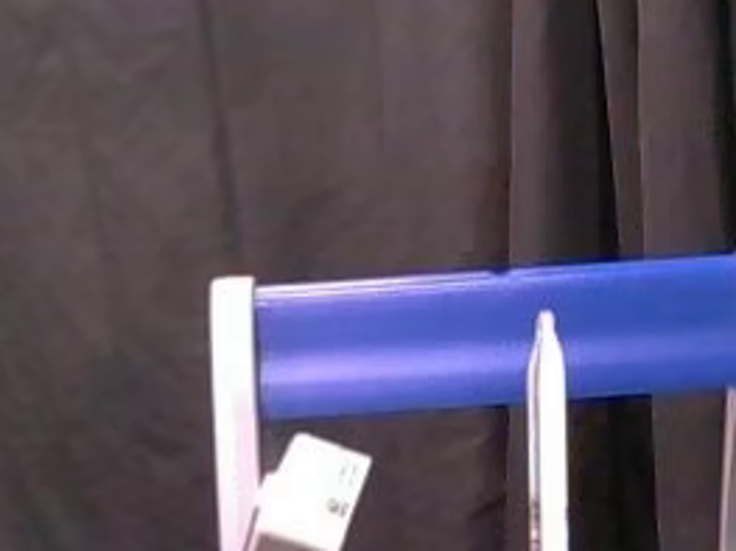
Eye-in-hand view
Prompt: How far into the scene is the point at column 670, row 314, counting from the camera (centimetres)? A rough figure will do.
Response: 55 centimetres.

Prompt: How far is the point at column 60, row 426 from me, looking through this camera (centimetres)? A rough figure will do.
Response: 138 centimetres, roughly.

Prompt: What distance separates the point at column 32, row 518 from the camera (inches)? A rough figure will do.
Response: The point at column 32, row 518 sits about 55 inches away.

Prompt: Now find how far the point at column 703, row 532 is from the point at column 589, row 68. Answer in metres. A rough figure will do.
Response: They're about 0.45 metres apart.

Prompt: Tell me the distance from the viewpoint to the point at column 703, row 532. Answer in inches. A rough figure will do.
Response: The depth is 37 inches.

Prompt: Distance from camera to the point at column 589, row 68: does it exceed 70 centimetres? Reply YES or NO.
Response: YES

